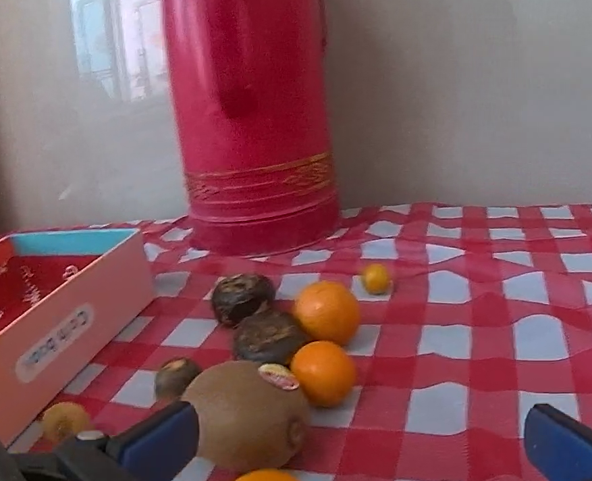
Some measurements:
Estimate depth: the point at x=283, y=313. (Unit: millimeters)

Around 286 mm.

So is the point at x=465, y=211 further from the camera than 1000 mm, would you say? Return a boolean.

False

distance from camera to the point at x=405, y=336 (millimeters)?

Around 290 mm.

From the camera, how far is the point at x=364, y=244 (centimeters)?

Around 42.2 cm.

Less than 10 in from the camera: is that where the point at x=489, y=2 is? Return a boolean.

False

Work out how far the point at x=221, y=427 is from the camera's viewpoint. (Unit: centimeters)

Around 19.2 cm.

